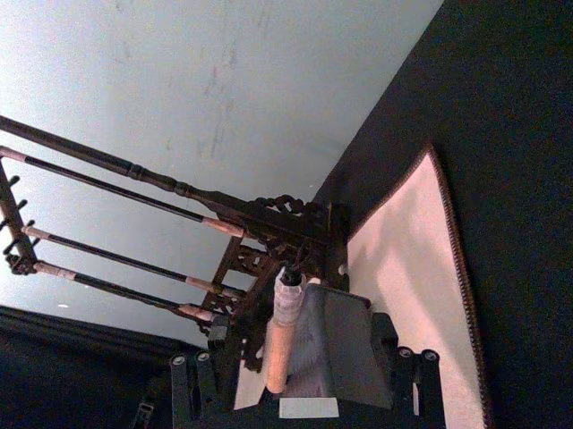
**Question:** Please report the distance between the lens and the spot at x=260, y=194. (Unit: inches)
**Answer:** Roughly 21.4 in

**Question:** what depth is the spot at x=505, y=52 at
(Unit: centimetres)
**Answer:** Roughly 20.7 cm

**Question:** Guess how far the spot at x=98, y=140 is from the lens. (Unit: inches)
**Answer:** Roughly 19.4 in

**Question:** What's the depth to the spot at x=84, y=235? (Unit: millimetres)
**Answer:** Roughly 693 mm

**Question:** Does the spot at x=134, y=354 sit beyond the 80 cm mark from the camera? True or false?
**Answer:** True

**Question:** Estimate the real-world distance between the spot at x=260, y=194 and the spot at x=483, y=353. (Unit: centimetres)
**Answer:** Roughly 41.7 cm

